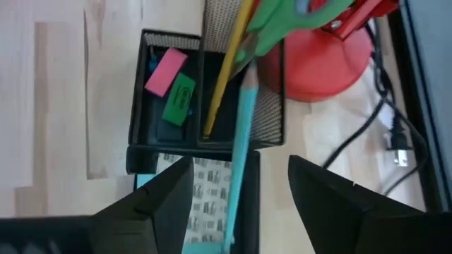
I need to center on the pencil seen at [225, 70]. Shift left or right? Answer: left
I need to center on the black organizer seen at [135, 106]. Shift left or right? Answer: left
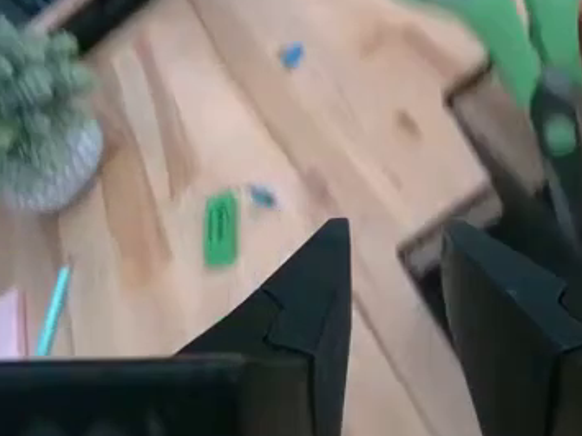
I need to center on the scissors seen at [533, 5]. Shift left or right? Answer: right
